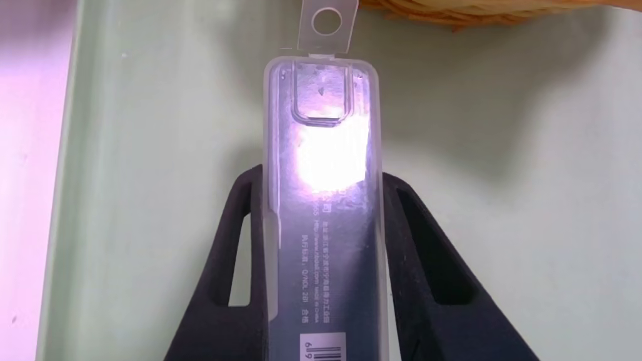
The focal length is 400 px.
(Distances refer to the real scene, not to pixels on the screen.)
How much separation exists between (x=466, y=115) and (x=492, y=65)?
0.027 m

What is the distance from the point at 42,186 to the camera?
0.159 meters

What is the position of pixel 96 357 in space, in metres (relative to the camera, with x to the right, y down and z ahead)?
(-0.086, 0.068, 0.145)

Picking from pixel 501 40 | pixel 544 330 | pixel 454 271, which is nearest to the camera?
pixel 454 271

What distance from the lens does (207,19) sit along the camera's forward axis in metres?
0.180

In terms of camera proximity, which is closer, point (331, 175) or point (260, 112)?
point (331, 175)

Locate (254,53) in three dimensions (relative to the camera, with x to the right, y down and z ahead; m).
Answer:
(-0.030, -0.056, 0.178)

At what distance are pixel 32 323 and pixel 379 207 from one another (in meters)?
0.142

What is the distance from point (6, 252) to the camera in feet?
0.500

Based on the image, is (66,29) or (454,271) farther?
(66,29)

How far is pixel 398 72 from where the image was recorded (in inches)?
7.12

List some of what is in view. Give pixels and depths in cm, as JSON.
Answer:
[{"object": "barcode label", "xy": [322, 355], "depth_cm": 11.7}]

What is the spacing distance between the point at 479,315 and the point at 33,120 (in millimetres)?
184

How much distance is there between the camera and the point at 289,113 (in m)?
0.130

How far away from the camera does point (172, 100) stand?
170mm

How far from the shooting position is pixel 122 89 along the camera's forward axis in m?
0.169

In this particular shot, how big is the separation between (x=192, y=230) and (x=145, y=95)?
0.062 m

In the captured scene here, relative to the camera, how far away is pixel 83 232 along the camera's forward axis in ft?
0.508
